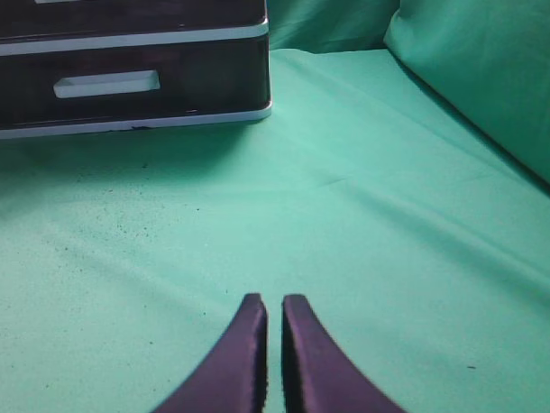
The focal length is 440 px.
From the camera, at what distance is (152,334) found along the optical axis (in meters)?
0.283

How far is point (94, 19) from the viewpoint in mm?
417

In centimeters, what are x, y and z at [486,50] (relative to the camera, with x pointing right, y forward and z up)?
(19.4, 40.6, 14.4)

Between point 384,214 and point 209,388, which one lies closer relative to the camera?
point 209,388

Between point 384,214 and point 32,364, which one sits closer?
point 32,364

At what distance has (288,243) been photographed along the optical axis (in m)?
0.337

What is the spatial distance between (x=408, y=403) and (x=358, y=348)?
0.039m

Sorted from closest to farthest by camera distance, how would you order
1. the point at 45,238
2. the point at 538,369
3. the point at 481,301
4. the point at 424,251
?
the point at 538,369
the point at 481,301
the point at 424,251
the point at 45,238

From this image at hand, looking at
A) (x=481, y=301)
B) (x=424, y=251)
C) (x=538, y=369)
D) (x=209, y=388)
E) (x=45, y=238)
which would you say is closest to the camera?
(x=209, y=388)

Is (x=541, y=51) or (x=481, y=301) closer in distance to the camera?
(x=481, y=301)

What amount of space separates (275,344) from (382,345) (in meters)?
0.064

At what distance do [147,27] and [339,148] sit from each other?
22.0cm

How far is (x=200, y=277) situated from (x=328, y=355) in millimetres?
240

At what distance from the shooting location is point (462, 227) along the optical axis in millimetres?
337

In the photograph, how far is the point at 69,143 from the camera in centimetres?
47.6

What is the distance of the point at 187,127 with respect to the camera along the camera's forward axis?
48.6cm

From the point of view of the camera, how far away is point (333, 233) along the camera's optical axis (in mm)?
341

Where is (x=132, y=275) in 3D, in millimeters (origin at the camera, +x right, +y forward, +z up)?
(-102, 322, -50)

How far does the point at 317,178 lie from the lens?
398mm

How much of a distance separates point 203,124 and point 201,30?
0.102 metres

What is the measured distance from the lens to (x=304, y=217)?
1.172 ft

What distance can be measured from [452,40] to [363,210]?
233 millimetres

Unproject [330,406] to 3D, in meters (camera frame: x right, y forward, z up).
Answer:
(0.009, 0.070, -0.031)
